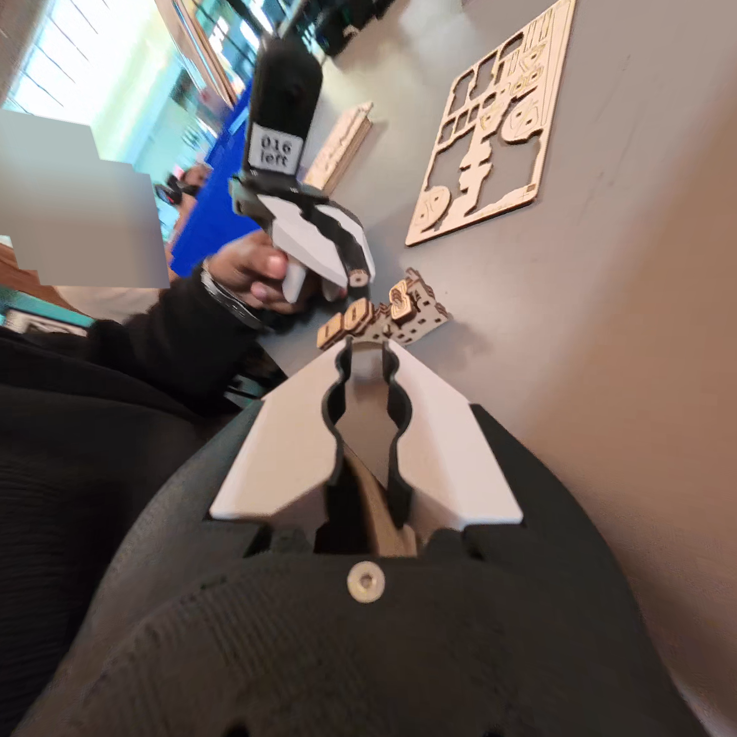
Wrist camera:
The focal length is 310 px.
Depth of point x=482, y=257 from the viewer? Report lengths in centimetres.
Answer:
The distance from the camera to point x=482, y=257 is 17.4 centimetres.
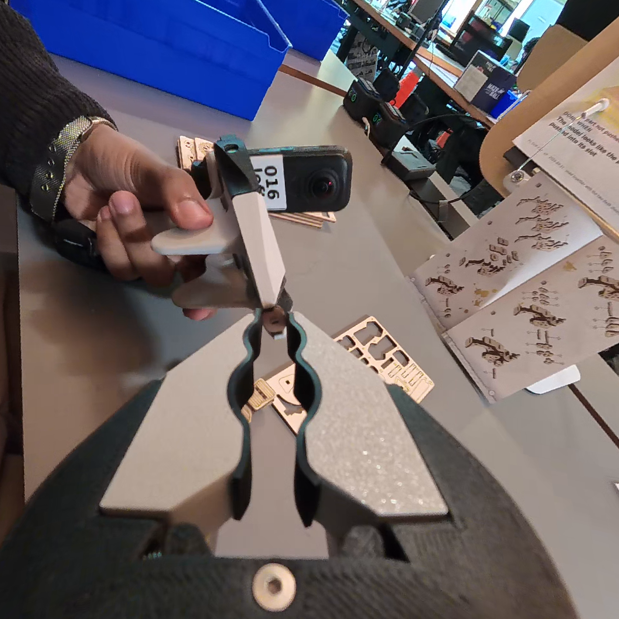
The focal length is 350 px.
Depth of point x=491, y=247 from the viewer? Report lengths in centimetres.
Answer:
The distance from the camera to point x=491, y=247 is 40.8 centimetres.
